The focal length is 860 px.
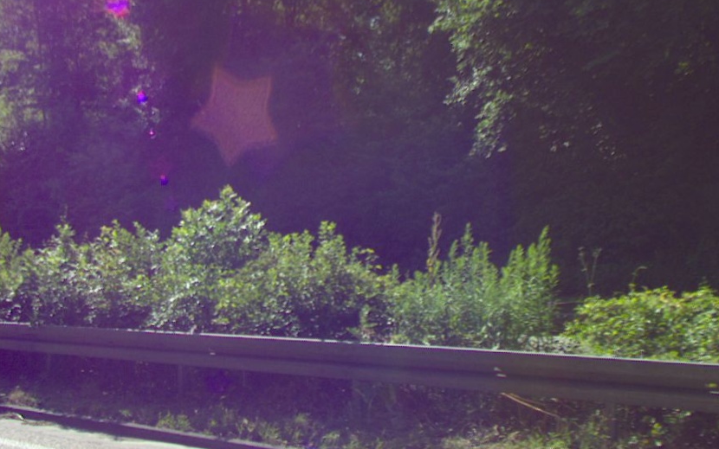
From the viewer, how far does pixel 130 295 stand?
8.72 m

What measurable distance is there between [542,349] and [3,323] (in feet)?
19.6

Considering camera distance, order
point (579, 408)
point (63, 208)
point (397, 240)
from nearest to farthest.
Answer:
1. point (579, 408)
2. point (397, 240)
3. point (63, 208)

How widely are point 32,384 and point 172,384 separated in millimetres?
1753

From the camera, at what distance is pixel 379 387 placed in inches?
279

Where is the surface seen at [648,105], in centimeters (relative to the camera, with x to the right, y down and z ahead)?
(714, -293, 2421)

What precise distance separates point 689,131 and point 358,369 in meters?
16.8

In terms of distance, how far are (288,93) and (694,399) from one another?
21544 millimetres

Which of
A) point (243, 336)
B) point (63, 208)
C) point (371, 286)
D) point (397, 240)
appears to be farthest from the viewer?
point (63, 208)

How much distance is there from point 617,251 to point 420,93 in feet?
45.4

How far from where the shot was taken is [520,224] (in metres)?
26.3

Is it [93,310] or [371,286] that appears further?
[93,310]

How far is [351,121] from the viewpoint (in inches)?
1200

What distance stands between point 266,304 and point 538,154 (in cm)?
1753

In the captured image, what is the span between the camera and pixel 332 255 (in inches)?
312

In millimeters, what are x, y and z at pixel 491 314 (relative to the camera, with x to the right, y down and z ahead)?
(1016, 703, 7258)

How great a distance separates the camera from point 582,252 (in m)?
24.4

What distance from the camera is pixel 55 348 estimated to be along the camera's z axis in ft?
28.7

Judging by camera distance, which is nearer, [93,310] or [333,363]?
[333,363]

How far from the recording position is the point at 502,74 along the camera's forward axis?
2544 centimetres

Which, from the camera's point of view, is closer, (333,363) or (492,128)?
(333,363)

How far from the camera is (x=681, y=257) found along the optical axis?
2270cm

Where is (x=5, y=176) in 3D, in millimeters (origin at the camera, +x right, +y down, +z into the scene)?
(-15516, -2120, 36070)
